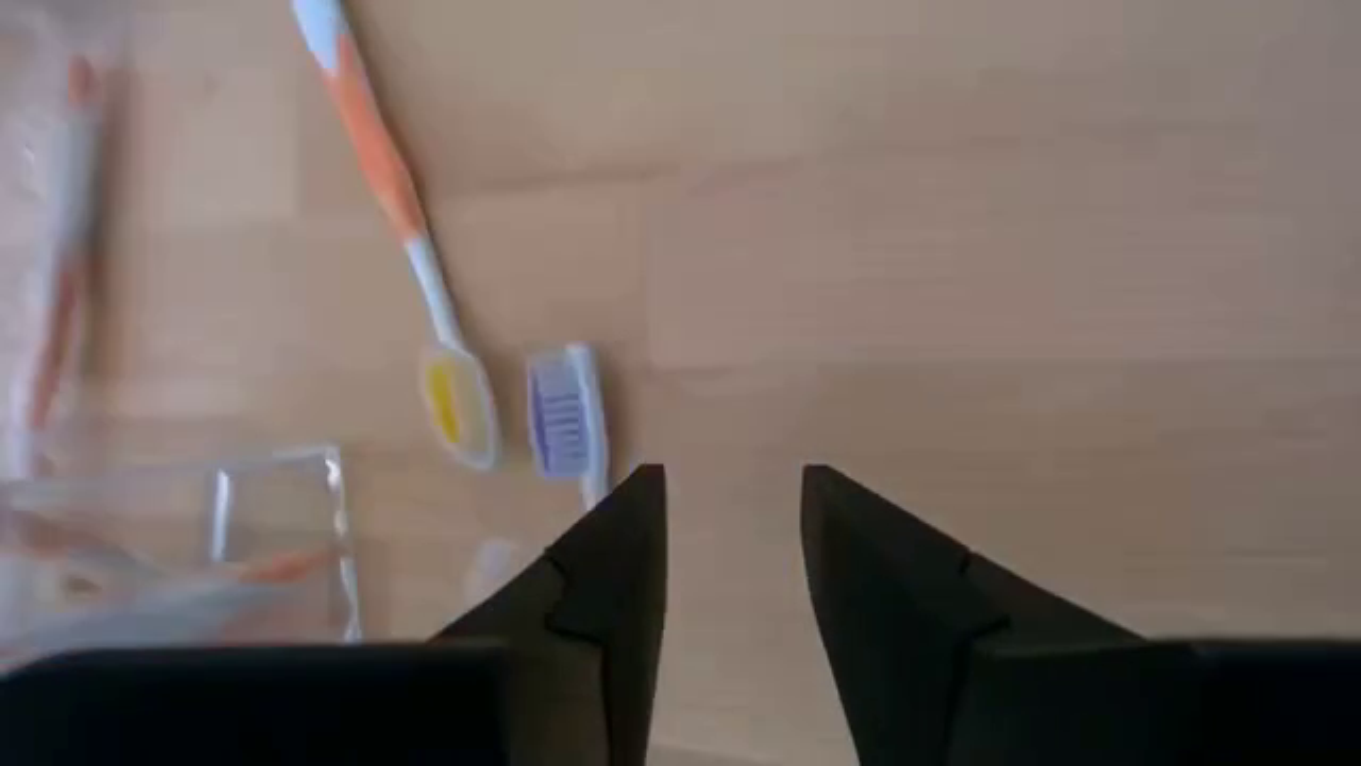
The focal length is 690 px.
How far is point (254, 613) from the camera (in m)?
0.21
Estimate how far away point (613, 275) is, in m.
0.17
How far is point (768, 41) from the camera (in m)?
0.16
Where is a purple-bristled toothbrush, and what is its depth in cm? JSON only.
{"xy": [566, 409], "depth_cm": 17.4}
